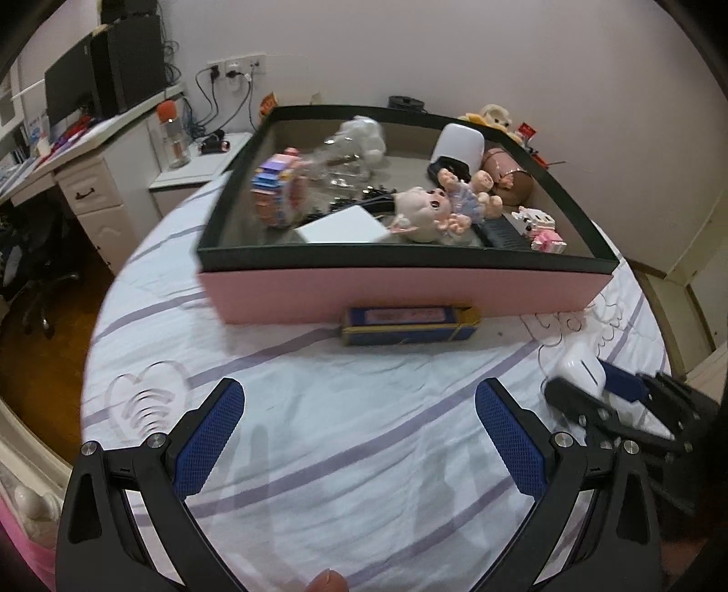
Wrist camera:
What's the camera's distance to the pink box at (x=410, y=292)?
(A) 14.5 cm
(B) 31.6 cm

A

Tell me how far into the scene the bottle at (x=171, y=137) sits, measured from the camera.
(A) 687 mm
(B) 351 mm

A

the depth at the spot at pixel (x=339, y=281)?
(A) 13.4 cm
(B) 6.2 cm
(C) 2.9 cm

A

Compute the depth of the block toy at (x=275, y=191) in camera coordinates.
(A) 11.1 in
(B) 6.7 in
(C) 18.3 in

B

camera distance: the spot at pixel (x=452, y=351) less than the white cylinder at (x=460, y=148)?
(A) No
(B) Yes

B

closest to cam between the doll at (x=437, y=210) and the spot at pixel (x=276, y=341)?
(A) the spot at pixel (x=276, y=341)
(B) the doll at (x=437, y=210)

A

